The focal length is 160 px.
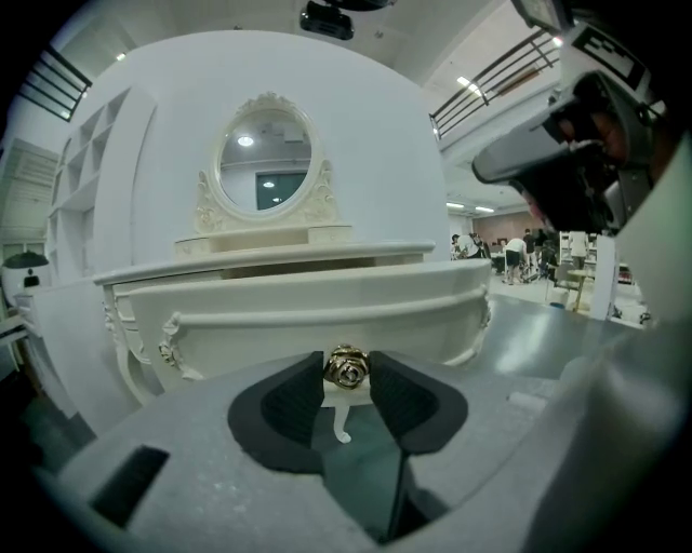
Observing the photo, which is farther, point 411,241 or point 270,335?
point 411,241

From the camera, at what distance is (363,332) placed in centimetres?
12.9

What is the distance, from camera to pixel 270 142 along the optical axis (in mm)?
626

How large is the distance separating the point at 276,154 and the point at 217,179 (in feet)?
0.974

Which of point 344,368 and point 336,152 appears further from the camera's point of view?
point 336,152

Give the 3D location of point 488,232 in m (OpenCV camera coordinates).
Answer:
(5.662, -1.705, 5.240)

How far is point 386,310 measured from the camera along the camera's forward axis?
0.131 meters

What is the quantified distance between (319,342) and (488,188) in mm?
6050

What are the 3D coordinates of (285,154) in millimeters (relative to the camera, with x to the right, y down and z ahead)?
(-293, -579, 653)

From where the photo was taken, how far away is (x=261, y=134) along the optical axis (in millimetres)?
606

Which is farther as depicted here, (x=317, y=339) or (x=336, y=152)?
(x=336, y=152)

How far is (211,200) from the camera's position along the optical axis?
0.562 m

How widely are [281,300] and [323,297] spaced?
0.034 metres

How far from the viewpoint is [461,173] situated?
3037 mm

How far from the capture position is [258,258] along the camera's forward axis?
29.2 centimetres

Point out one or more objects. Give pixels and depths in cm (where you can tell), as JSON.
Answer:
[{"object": "oval mirror", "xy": [266, 172]}, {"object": "gold rose-shaped knob", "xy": [347, 367], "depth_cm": 10.5}]

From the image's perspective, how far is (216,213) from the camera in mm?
578

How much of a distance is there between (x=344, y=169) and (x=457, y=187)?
4941 millimetres
